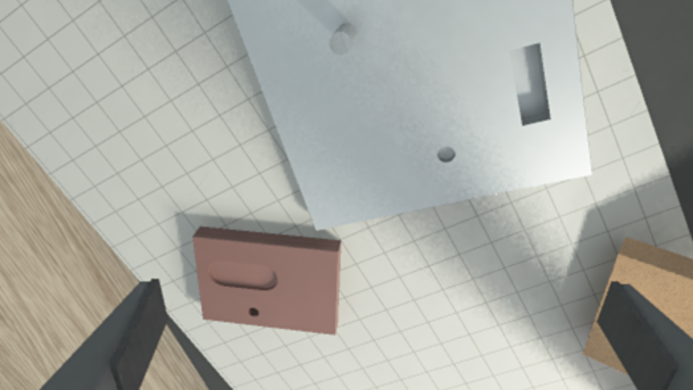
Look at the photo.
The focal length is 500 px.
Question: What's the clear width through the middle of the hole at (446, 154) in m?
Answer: 0.011

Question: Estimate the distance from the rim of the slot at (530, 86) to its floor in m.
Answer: 0.014

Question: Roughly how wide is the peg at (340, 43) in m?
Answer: 0.012

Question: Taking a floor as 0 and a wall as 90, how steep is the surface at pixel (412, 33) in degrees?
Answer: 0

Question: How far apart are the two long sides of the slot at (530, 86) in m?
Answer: 0.017

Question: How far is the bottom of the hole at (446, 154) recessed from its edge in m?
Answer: 0.005

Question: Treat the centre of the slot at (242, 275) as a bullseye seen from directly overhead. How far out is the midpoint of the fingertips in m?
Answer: 0.203

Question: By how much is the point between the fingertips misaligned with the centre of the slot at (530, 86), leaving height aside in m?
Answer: 0.076

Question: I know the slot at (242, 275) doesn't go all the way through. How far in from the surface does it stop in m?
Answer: 0.004

